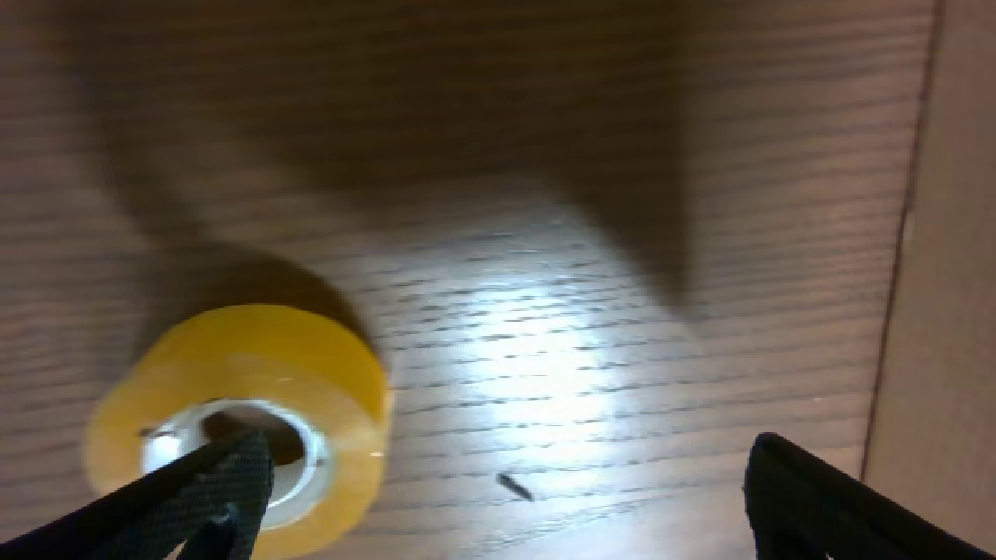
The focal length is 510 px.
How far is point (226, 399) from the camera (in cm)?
9.1
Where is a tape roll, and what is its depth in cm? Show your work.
Position in the image: (265, 366)
Edge pixels: (133, 371), (382, 477)
Size in the image = √((382 − 133)² + (477 − 371)²) = 271 px
Real size ≈ 5.0 cm
Distance from the camera = focal length × real size / size in the image = 510 × 5.0 / 271 = 9.4 cm
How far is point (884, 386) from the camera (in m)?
0.128
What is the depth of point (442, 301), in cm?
10.8
